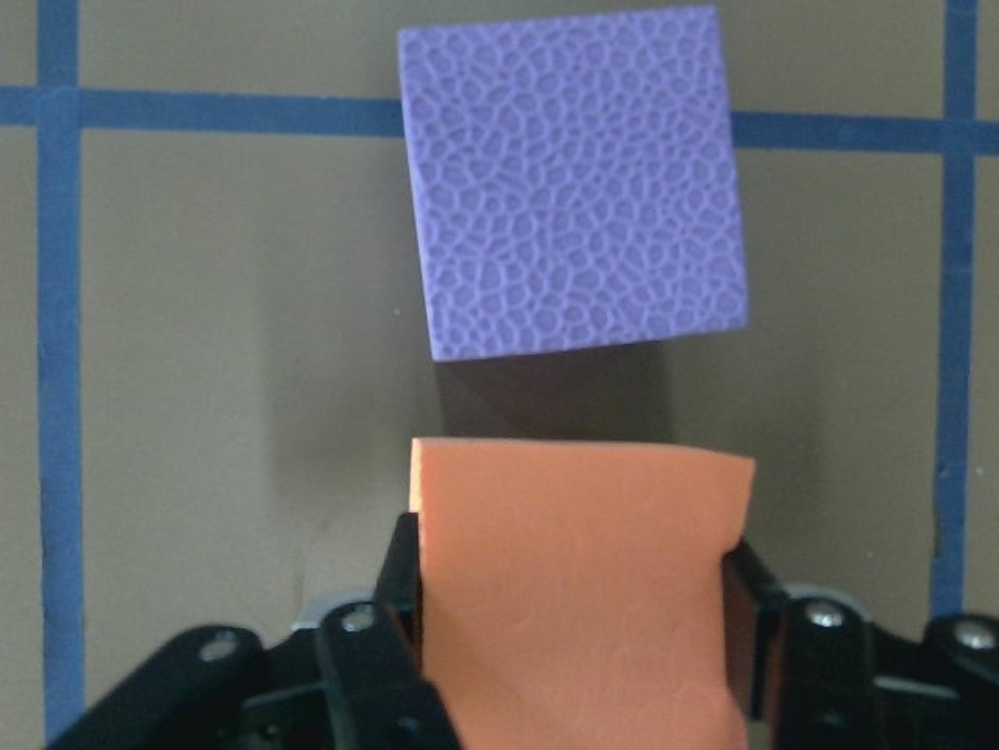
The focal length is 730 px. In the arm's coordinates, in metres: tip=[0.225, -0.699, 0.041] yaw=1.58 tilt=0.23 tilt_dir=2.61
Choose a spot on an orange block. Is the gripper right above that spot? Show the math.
Orange block: pixel (570, 555)
Where the gripper would land: (564, 550)
Offset right in the picture ≈ -0.003 m
Offset up in the picture ≈ 0.006 m
Picture right, in the arm's axes = (cos(yaw), sin(yaw)) = (cos(1.58), sin(1.58)) = (-0.009, 1.000)
Picture up, in the arm's axes = (-sin(yaw), cos(yaw)) = (-1.000, -0.009)
Move = offset right × picture right + offset up × picture up = -0.003 × (-0.009, 1.000) + 0.006 × (-1.000, -0.009) = (-0.006, -0.003) m
Target = tip + move = (0.225, -0.699) + (-0.006, -0.003) = (0.219, -0.702) m
Distance to move = √((-0.006)² + (-0.003)²) = 0.007 m
Lined up (within 0.02 m)? 0.007 < 0.02, so yes
